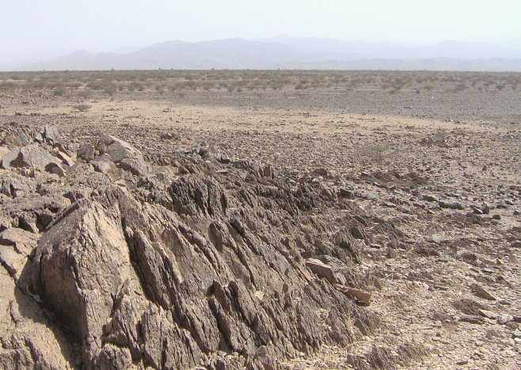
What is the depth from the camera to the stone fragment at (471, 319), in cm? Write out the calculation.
Edge pixels: (459, 318), (484, 320)
Physical span across the view ≈ 33.7 cm
Span in pixels = √((484 - 459)² + (320 - 318)²) = 25 px
Focal length ≈ 490 px
Depth = focal length · physical span / span in pixels = 490 · 33.7 / 25 = 660.5 cm
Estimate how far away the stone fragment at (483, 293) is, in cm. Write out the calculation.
Edge pixels: (472, 284), (493, 300)
Physical span across the view ≈ 39.6 cm
Span in pixels = √((493 - 472)² + (300 - 284)²) = 26 px
Depth = focal length · physical span / span in pixels = 490 · 39.6 / 26 = 746.3 cm
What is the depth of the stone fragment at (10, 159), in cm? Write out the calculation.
Edge pixels: (18, 148), (2, 168)
Physical span across the view ≈ 40.4 cm
Span in pixels = √((18 - 2)² + (168 - 148)²) = 26 px
Depth = focal length · physical span / span in pixels = 490 · 40.4 / 26 = 761.4 cm
